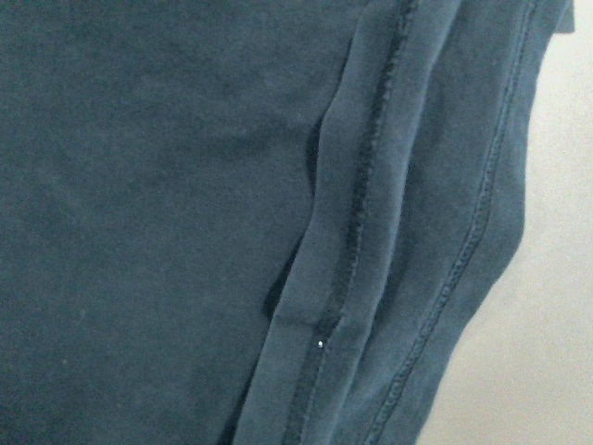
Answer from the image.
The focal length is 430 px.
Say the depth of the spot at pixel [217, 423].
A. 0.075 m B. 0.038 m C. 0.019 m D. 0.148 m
D. 0.148 m
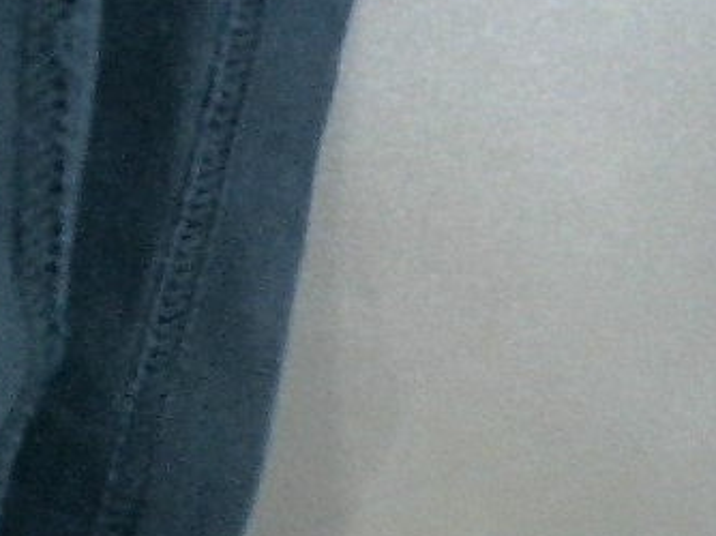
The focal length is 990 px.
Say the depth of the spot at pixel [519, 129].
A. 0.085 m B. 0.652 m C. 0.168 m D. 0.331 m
C. 0.168 m
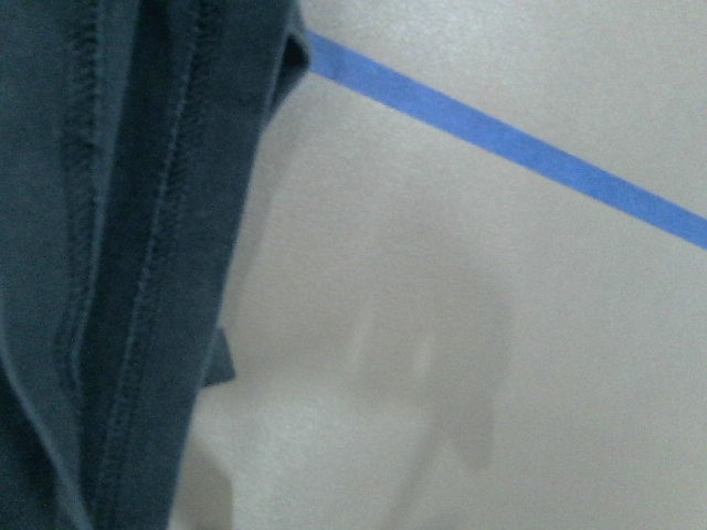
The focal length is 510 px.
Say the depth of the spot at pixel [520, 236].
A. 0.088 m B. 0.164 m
B. 0.164 m
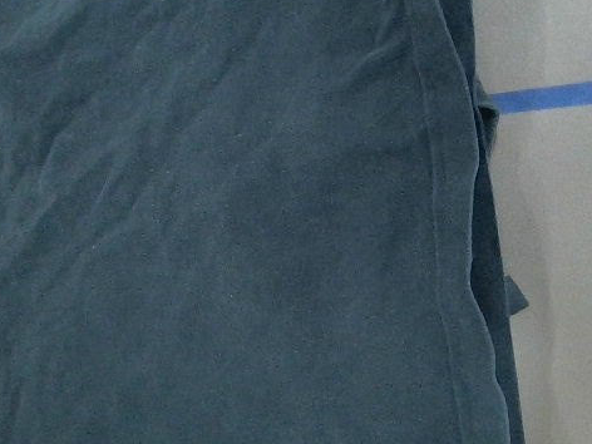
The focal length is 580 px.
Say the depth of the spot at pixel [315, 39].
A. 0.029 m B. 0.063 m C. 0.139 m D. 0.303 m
D. 0.303 m
